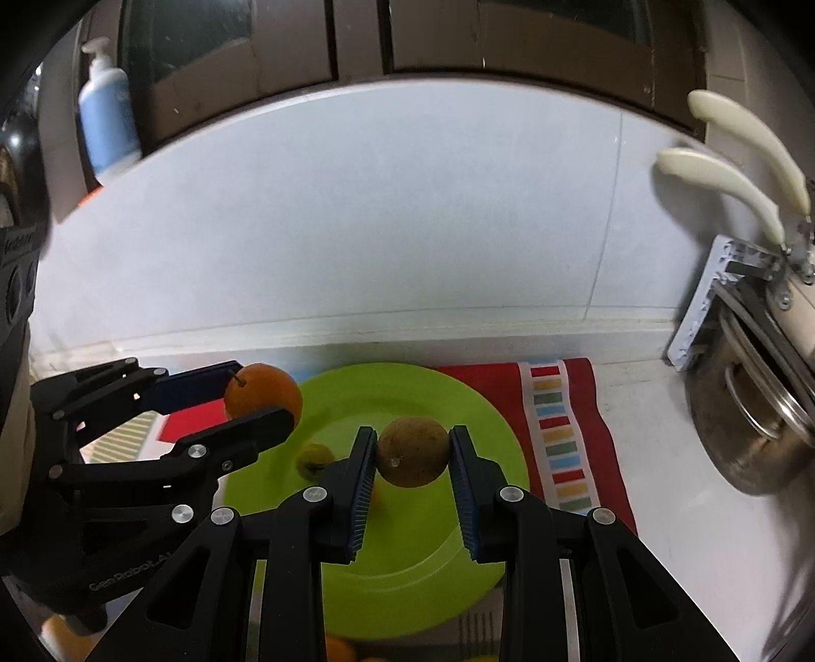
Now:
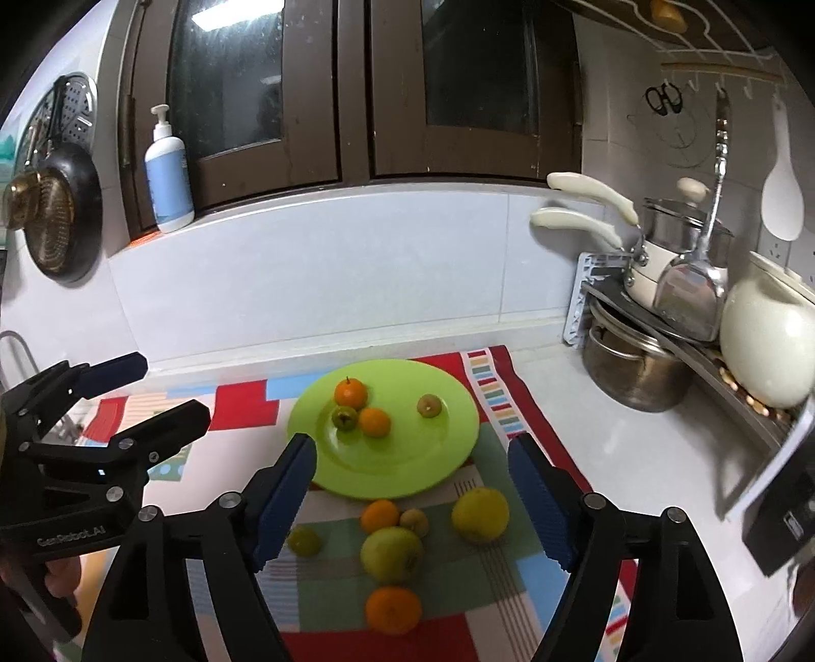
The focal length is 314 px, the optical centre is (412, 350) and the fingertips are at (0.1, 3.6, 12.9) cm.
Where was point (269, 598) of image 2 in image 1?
out of view
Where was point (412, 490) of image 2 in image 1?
[392, 633]
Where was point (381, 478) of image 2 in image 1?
[346, 596]
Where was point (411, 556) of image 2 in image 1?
out of view
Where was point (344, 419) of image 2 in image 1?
[314, 470]
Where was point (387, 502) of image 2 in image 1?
[341, 643]
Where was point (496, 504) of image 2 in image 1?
out of view
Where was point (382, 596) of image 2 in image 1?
out of view
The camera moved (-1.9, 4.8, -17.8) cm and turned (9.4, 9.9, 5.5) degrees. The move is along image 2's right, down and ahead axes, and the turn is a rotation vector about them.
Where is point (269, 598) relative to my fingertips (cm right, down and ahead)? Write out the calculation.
Same point in image 1: out of view, so can't triangulate
Depth ~ 18.5 cm
Right of the camera ~ -12.2 cm
Down from the camera ~ 21.3 cm
Offset = (right, down, depth) - fingertips = (-12.2, 21.3, 18.5) - (0.1, 3.6, 12.9) = (-12.3, 17.7, 5.6) cm
Between the fingers? no
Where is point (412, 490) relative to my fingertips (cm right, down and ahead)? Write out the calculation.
Same point in image 1: (392, 633)
Lens distortion: too large to triangulate
Depth ~ 27.3 cm
Right of the camera ~ 0.1 cm
Down from the camera ~ 13.1 cm
Offset = (right, down, depth) - fingertips = (0.1, 13.1, 27.3) - (0.1, 3.6, 12.9) = (0.0, 9.5, 14.4) cm
Between the fingers? no
